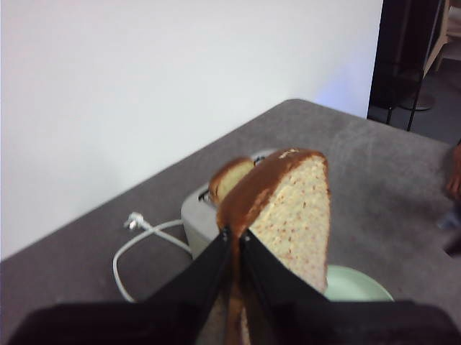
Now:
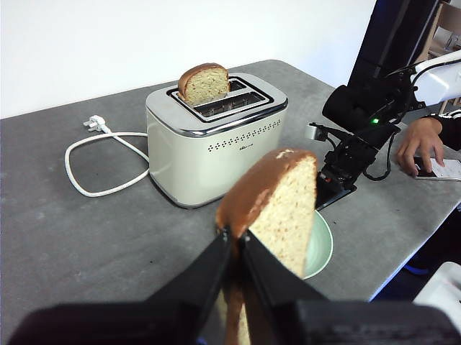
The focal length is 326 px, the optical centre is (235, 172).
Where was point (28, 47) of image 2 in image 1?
[60, 165]
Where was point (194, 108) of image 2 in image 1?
hidden
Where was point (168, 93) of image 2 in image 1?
[200, 197]
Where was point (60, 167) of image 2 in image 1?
[110, 279]
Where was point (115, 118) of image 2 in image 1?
[152, 208]
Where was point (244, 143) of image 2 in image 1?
hidden
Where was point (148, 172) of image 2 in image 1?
hidden
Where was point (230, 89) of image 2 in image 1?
hidden
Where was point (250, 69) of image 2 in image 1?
[270, 116]
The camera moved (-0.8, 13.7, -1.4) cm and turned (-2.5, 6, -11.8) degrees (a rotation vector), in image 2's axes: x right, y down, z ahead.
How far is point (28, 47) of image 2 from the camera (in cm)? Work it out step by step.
Same point in image 1: (60, 165)
Lens distortion: small
With the camera's turn undone = (60, 165) rotated by (2.5, -6, 11.8) degrees = (20, 108)
Disparity in y = 108 - 47 = 61 px
Pixels from centre = 108 - 172 = -64 px
Depth = (focal length * move down - pixels from centre * move ahead) / disparity = (326 * 13.7 - (-64) * (-1.4)) / 61 = (4466.2 - 89.6) / 61 = 4376.6 / 61 = 71.7 cm
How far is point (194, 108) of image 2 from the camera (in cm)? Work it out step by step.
Same point in image 1: hidden, so can't triangulate
Estimated depth ≈ 53.8 cm
